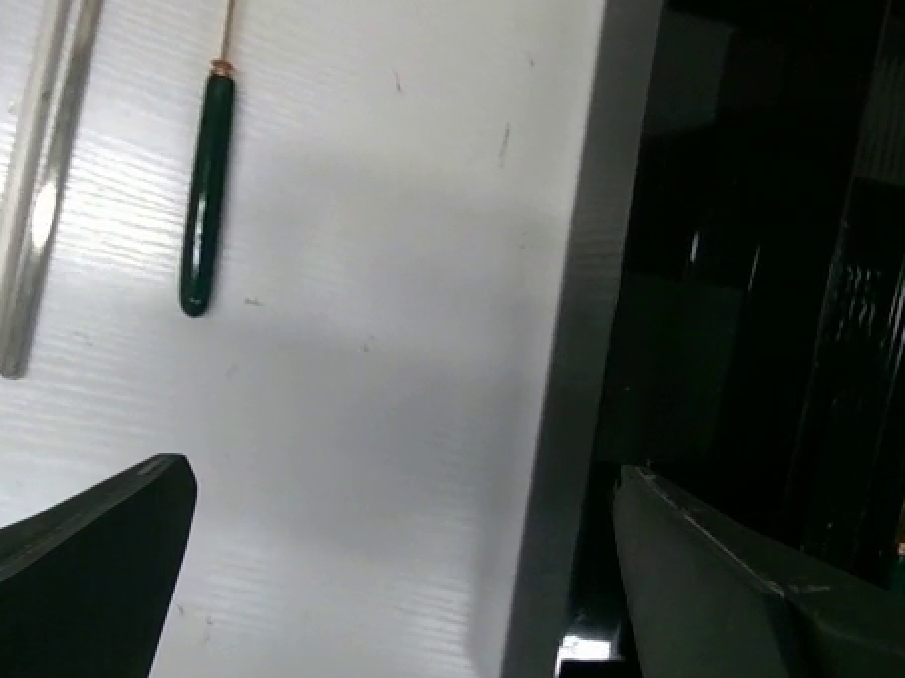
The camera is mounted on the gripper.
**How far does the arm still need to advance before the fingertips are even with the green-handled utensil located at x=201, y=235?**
0.134 m.

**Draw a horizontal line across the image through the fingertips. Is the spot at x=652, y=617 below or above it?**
Below.

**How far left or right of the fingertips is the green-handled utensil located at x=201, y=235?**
0.075 m to the left.

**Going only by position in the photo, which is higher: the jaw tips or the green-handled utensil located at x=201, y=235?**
The green-handled utensil located at x=201, y=235.

